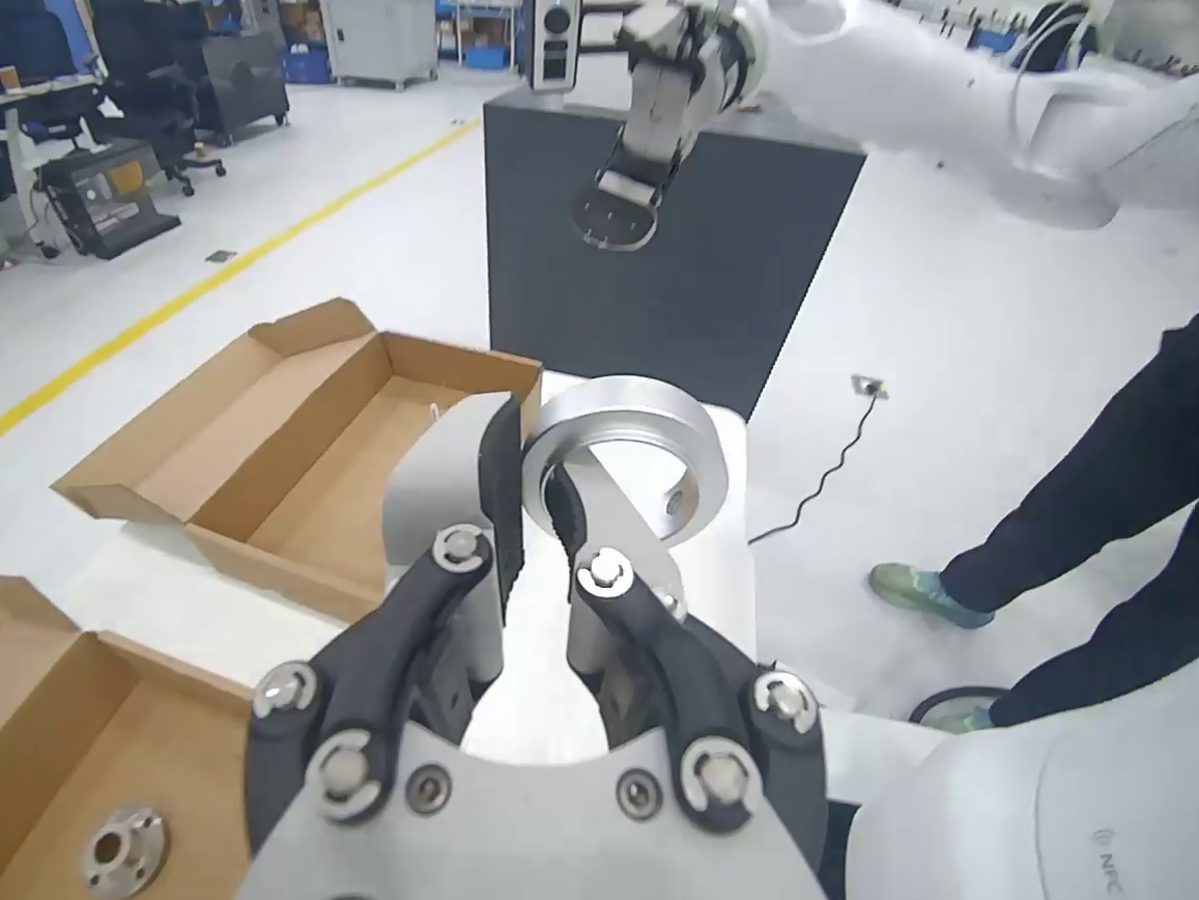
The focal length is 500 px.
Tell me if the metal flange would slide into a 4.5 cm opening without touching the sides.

No.

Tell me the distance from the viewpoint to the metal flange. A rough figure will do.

Somewhere near 28 cm.

